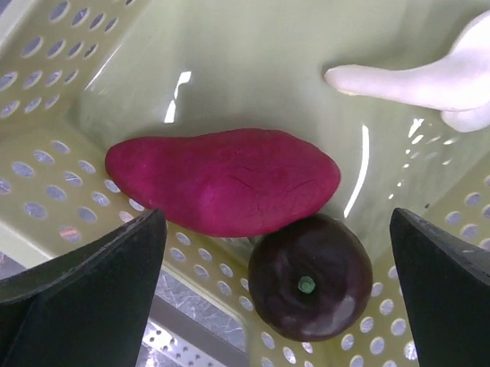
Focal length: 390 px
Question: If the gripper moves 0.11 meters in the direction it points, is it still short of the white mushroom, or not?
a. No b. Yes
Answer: a. No

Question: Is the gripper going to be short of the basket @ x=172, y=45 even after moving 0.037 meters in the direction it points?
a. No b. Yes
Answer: b. Yes

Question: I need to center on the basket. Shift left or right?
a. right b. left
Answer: b. left

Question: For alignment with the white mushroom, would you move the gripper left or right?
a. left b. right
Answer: b. right

